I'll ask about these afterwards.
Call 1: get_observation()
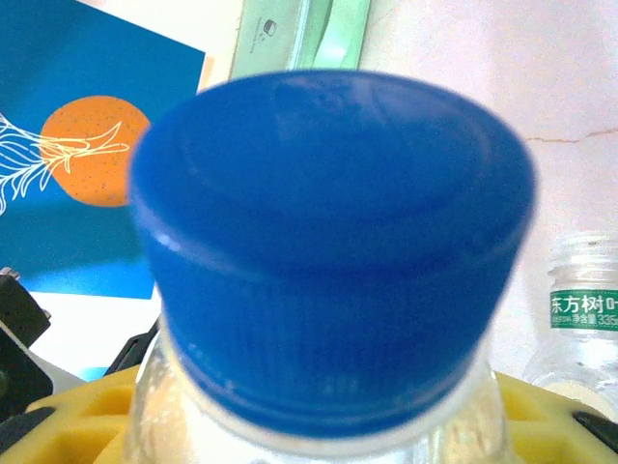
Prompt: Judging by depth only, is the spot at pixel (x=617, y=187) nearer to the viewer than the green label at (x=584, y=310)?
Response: nope

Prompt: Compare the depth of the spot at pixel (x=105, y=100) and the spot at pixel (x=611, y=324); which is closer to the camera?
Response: the spot at pixel (x=611, y=324)

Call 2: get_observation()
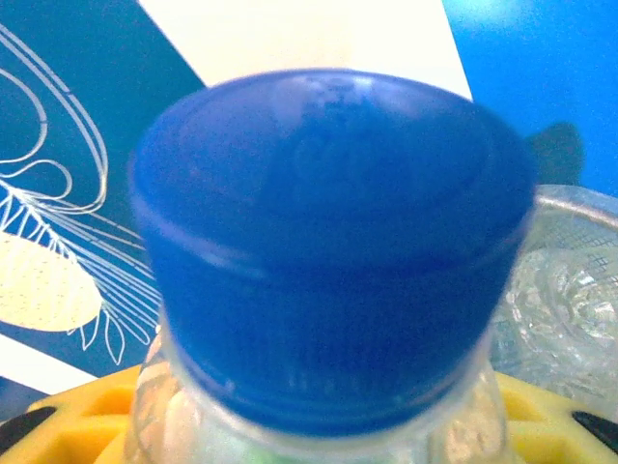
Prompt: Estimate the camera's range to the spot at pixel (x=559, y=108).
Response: 8.2 inches

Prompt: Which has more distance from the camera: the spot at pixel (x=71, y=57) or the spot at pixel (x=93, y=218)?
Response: the spot at pixel (x=93, y=218)

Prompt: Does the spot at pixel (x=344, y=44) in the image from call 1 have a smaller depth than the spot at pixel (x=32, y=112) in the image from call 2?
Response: nope

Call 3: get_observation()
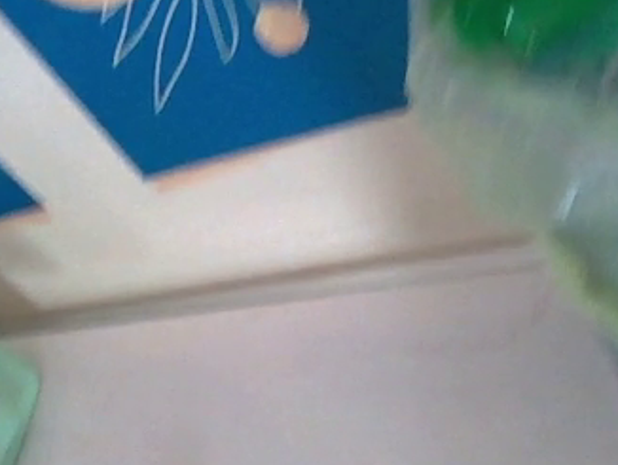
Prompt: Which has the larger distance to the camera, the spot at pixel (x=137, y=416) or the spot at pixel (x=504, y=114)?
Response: the spot at pixel (x=137, y=416)

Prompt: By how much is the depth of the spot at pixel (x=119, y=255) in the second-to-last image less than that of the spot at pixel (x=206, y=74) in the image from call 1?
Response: 10.8 inches

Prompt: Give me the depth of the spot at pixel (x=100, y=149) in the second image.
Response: 9.5 inches

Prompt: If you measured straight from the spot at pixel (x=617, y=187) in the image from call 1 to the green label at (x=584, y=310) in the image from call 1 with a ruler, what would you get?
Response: 3.3 inches

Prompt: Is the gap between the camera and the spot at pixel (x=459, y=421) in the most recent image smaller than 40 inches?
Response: yep

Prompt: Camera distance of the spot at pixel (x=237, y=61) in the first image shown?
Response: 22.2 inches

